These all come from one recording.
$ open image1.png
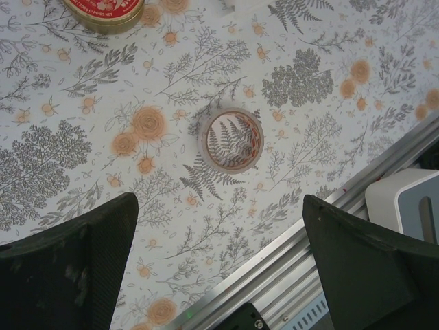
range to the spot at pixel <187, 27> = 36.9 cm
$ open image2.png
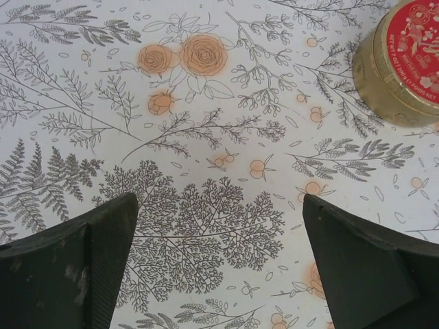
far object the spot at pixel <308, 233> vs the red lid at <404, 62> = The red lid at <404, 62>
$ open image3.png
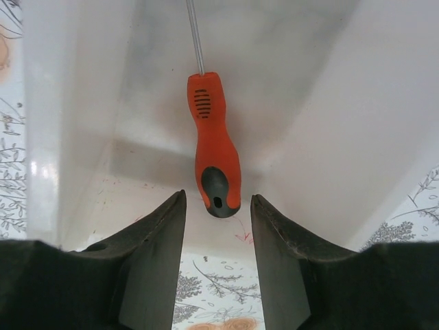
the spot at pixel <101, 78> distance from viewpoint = 13.5 cm
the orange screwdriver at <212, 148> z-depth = 13.9 cm
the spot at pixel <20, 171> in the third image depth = 16.0 cm
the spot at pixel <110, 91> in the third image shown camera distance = 13.9 cm
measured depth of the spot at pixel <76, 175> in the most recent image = 16.6 cm
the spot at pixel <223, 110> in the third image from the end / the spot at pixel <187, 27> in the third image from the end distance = 12.6 cm
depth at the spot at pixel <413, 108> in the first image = 49.8 cm
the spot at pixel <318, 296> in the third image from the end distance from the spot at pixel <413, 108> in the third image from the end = 38.6 cm
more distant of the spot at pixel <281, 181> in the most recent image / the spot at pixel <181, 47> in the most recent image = The spot at pixel <281, 181> in the most recent image
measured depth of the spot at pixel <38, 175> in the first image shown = 32.9 cm
